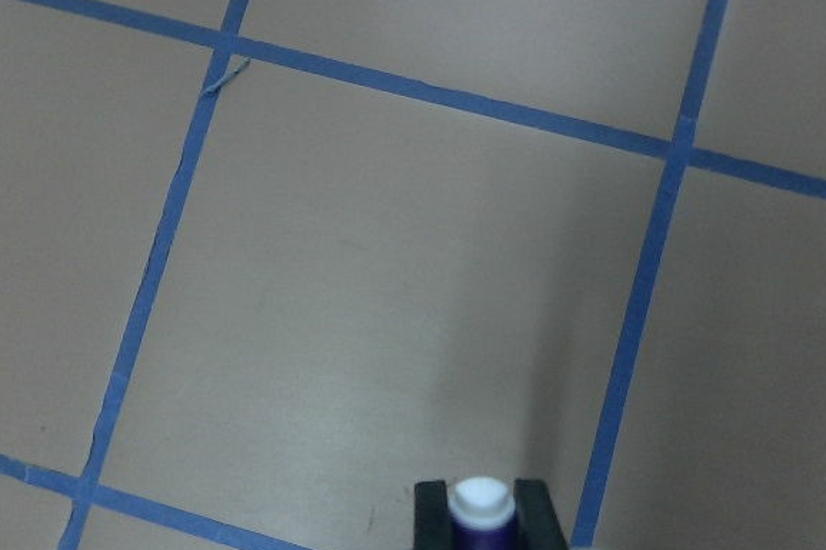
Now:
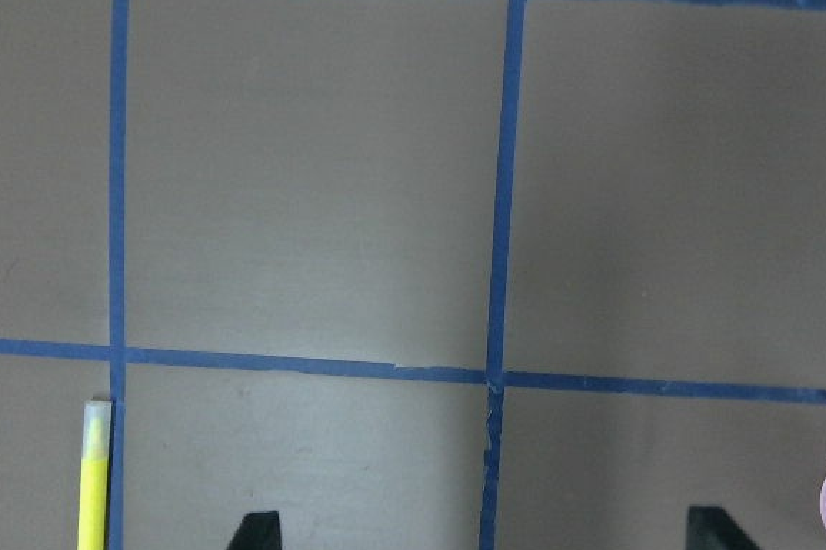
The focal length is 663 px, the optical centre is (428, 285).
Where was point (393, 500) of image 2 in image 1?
out of view
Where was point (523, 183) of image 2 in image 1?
out of view
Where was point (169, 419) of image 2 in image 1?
out of view
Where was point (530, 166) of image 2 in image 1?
out of view
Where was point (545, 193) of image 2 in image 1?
out of view
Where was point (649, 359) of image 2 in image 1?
out of view
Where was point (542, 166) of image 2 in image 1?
out of view
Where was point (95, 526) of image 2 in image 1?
out of view
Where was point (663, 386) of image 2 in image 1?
out of view
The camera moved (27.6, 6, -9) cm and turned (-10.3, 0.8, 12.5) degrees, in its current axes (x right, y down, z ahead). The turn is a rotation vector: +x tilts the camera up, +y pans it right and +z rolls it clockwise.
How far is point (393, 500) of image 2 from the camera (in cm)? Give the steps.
Match in image 1: out of view, so can't triangulate
Depth by eye ≈ 43.0 cm
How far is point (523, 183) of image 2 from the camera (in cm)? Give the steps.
Match in image 1: out of view, so can't triangulate
Depth by eye ≈ 40.8 cm
